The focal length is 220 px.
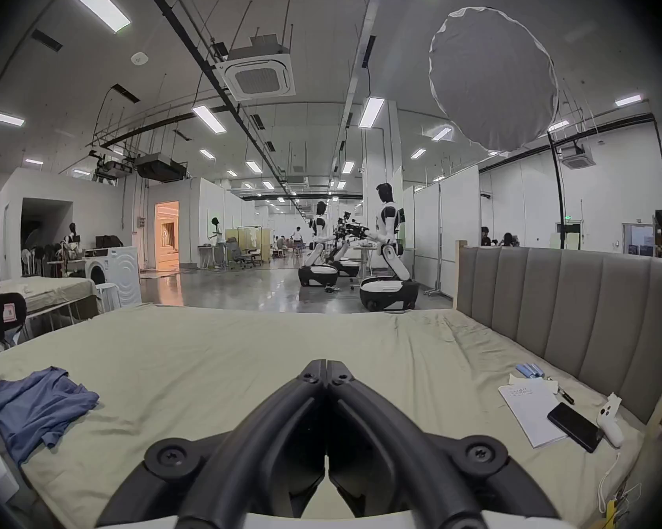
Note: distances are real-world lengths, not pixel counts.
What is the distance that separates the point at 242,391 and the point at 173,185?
8.475m

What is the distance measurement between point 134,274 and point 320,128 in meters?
7.162

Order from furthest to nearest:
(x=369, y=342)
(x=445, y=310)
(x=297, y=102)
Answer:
(x=297, y=102) → (x=445, y=310) → (x=369, y=342)

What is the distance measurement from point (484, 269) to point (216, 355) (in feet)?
3.645

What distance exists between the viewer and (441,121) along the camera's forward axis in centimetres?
633.1

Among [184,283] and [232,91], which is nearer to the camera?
[232,91]

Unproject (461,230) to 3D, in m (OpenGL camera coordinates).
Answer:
(1.748, 0.462, -2.677)

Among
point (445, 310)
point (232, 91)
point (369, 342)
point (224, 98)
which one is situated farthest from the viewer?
point (224, 98)

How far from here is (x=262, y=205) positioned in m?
8.237

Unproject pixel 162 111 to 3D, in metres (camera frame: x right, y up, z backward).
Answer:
(-4.737, 4.416, -4.204)

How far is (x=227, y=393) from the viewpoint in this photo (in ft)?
1.417

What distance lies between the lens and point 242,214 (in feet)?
26.386

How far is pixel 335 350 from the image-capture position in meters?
0.701

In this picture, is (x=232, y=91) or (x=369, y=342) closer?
(x=369, y=342)

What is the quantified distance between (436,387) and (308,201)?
8.543m

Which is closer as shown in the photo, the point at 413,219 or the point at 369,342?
the point at 369,342

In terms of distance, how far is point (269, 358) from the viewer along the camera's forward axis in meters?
0.625

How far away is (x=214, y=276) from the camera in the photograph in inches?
222.08

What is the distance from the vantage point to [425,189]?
3.690 m

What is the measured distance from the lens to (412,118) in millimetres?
6340

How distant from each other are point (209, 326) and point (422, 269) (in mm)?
3837

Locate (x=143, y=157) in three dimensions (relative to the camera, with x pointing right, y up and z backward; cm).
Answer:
(-553.5, 323.6, -460.8)

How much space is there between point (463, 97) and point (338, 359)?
1.467 meters
